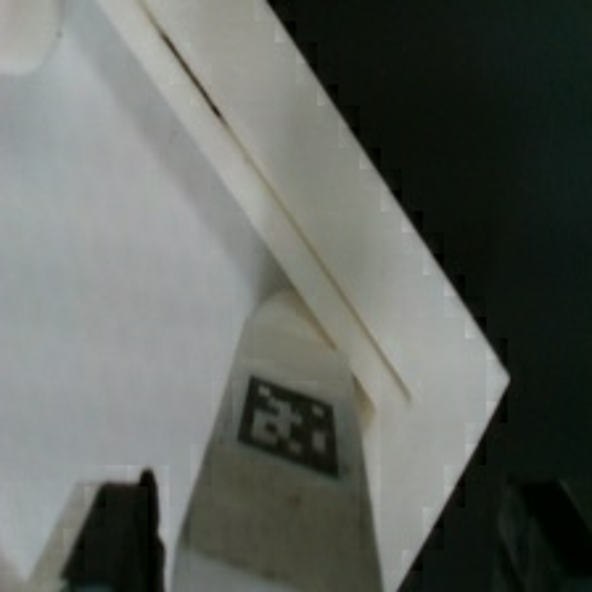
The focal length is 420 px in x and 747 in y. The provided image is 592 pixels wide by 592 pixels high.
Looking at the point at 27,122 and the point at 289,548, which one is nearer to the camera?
the point at 289,548

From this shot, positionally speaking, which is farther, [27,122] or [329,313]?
[27,122]

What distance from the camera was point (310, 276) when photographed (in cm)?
12.2

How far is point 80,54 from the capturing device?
140mm

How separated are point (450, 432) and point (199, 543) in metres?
0.087

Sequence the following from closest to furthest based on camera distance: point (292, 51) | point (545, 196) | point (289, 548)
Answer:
point (289, 548)
point (292, 51)
point (545, 196)

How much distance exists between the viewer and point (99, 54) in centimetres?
14.0

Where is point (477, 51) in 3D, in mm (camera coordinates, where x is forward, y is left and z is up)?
(138, -58, 44)

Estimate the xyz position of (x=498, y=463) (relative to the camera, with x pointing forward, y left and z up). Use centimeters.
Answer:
(15.6, -7.4, -3.6)

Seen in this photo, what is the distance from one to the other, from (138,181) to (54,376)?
0.053m

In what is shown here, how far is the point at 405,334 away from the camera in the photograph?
123 millimetres

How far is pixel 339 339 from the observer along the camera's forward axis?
12.4cm

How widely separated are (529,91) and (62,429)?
17.9cm

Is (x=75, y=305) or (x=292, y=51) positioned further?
(x=75, y=305)

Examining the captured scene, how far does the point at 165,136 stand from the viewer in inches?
5.63

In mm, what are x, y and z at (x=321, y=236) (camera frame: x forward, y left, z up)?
(120, -6, 9)

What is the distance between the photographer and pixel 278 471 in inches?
3.12

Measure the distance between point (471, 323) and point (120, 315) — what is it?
11.9 cm

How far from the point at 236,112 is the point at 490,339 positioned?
0.100m

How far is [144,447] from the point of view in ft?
0.516

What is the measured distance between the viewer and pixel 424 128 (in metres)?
0.141

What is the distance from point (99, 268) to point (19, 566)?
7.8 cm

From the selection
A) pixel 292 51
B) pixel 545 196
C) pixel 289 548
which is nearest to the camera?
pixel 289 548
